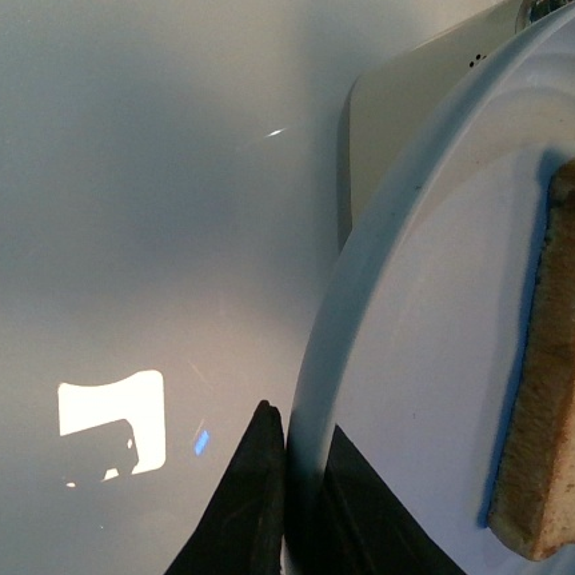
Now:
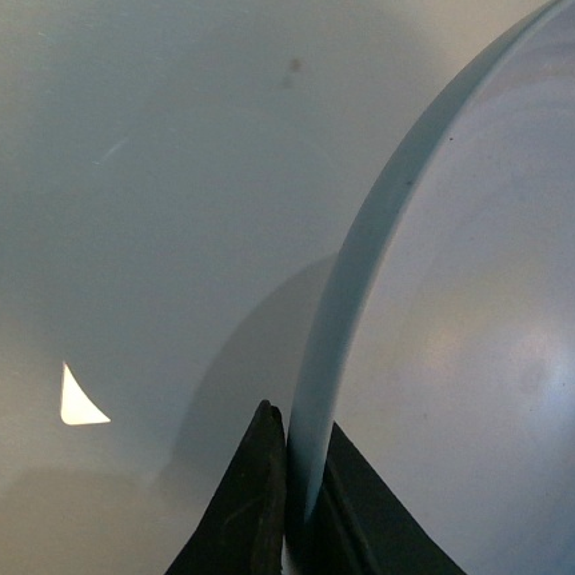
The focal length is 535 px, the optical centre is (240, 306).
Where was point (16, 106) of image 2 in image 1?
out of view
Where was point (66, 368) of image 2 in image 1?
out of view
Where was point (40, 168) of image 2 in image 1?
out of view
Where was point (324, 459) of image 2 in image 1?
on the gripper
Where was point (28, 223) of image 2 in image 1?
out of view
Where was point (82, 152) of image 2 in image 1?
out of view
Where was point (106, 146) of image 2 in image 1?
out of view
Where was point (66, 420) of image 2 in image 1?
out of view
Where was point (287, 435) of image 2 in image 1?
on the gripper
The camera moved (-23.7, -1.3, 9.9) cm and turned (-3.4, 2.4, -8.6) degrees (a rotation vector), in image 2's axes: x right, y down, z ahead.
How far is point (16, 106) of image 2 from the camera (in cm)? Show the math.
Same point in image 1: out of view, so can't triangulate
Depth ≈ 14.3 cm
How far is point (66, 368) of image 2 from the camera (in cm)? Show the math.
Same point in image 1: out of view, so can't triangulate
Depth ≈ 15.9 cm
